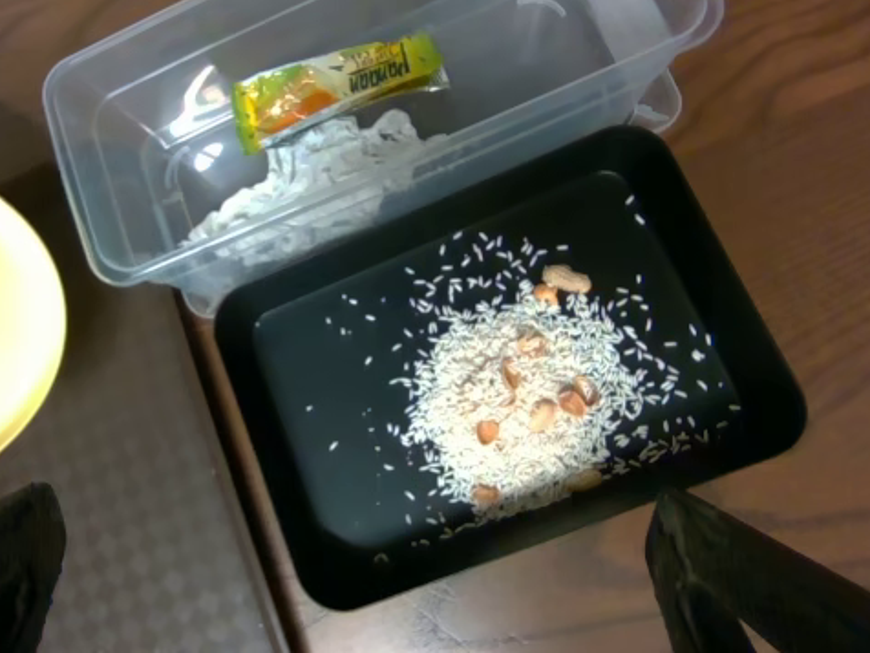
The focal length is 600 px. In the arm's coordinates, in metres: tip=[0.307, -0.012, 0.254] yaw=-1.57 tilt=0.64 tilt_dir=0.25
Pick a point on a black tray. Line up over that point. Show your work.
Black tray: at (574, 196)
Spot straight below the gripper: (426, 463)
Offset right in the picture ≈ 0.091 m
Offset up in the picture ≈ 0.159 m
Picture right, in the arm's axes = (cos(yaw), sin(yaw)) = (cos(-1.57), sin(-1.57)) = (0.001, -1.000)
Picture up, in the arm's axes = (-sin(yaw), cos(yaw)) = (1.000, 0.001)
Move = offset right · picture right + offset up · picture up = 0.091 · (0.001, -1.000) + 0.159 · (1.000, 0.001) = (0.159, -0.091) m
Target = tip + move = (0.307, -0.012) + (0.159, -0.091) = (0.466, -0.103) m
Distance to move = √(0.159² + (-0.091)²) = 0.183 m
Already lined up (within 0.02 m)? 0.183 ≥ 0.02, so no
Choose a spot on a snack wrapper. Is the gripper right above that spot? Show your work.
Snack wrapper: at (293, 96)
Spot straight below the gripper: (426, 463)
Offset right in the picture ≈ -0.077 m
Offset up in the picture ≈ 0.221 m
Picture right, in the arm's axes = (cos(yaw), sin(yaw)) = (cos(-1.57), sin(-1.57)) = (0.001, -1.000)
Picture up, in the arm's axes = (-sin(yaw), cos(yaw)) = (1.000, 0.001)
Move = offset right · picture right + offset up · picture up = -0.077 · (0.001, -1.000) + 0.221 · (1.000, 0.001) = (0.221, 0.077) m
Target = tip + move = (0.307, -0.012) + (0.221, 0.077) = (0.528, 0.065) m
Distance to move = √(0.221² + 0.077²) = 0.234 m
Lined up (within 0.02 m)? 0.234 ≥ 0.02, so no
